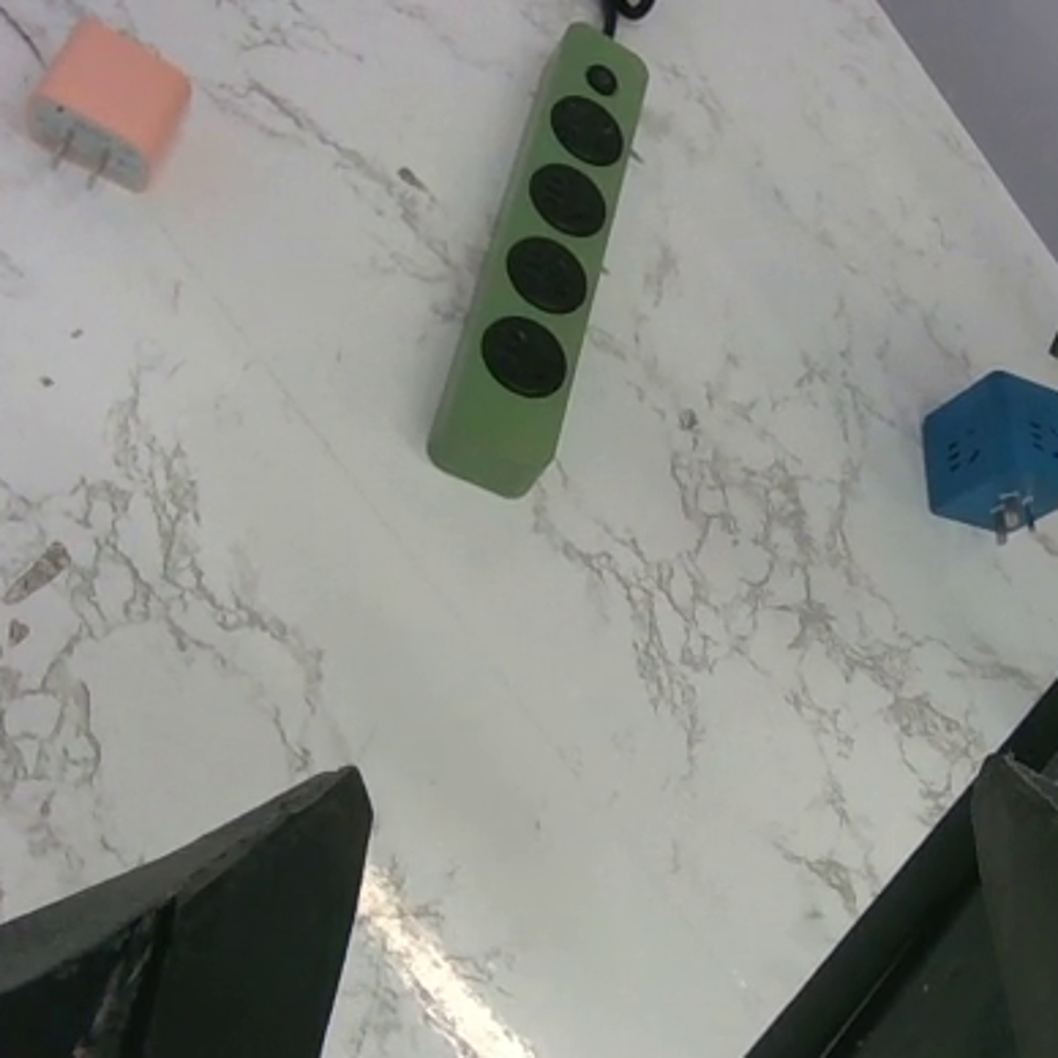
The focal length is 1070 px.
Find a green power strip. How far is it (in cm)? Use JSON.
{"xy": [508, 394], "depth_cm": 43.0}
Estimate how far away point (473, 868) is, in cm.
39.6
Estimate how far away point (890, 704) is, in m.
0.524
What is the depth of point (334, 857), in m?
0.135
